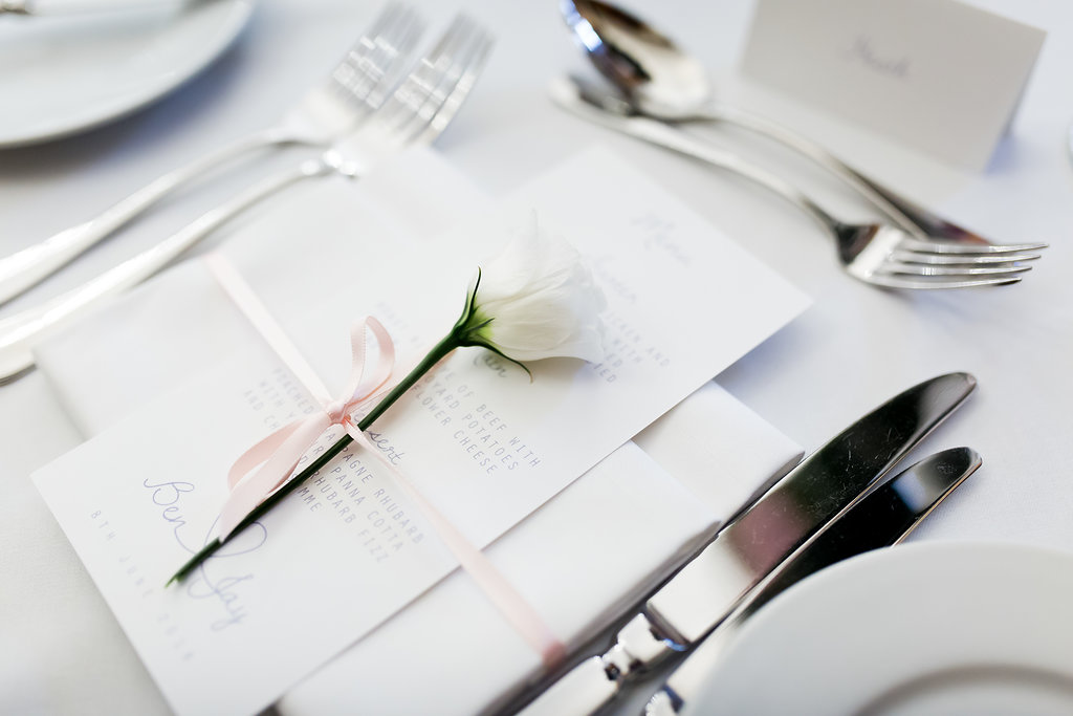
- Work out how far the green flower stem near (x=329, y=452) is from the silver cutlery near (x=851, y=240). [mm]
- ~216 millimeters
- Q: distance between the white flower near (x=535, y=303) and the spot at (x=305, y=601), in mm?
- ~105 millimeters
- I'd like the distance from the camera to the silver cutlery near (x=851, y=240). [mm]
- ~395 millimeters
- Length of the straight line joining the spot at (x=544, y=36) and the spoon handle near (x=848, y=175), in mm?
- ~168 millimeters
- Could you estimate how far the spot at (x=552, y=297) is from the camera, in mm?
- ~294 millimeters
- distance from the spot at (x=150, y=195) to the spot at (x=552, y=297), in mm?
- ~197 millimeters
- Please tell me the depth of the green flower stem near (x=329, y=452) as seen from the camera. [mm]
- ~304 millimeters
